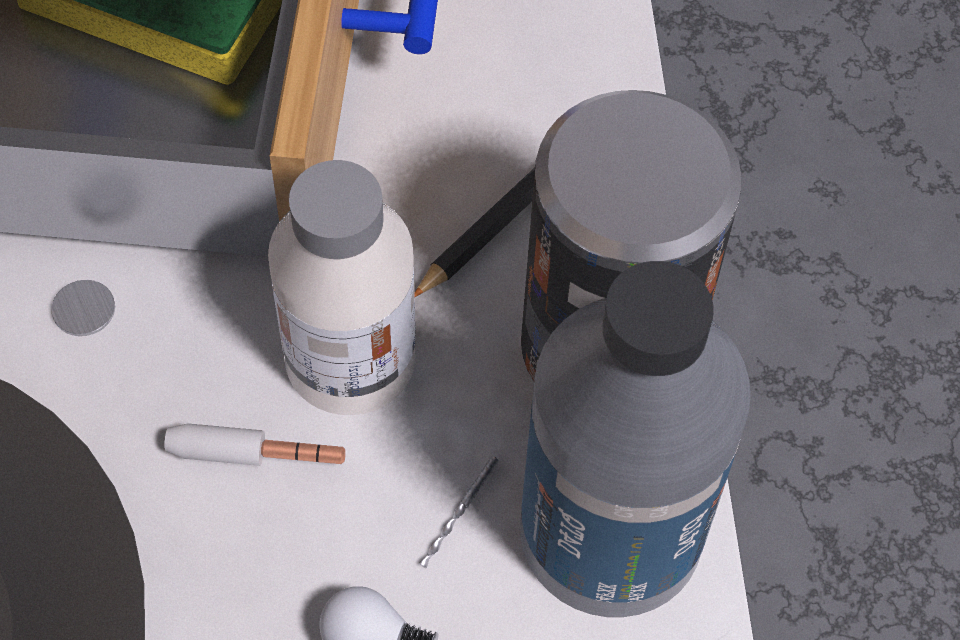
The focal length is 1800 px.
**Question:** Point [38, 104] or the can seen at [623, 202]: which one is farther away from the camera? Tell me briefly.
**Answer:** Point [38, 104], I'd say.

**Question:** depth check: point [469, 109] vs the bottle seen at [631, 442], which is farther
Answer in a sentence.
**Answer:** My answer is point [469, 109].

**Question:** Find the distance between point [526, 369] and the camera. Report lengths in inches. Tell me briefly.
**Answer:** Around 26.5 inches.

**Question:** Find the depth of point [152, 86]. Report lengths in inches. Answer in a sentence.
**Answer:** Its depth is about 28.3 inches.

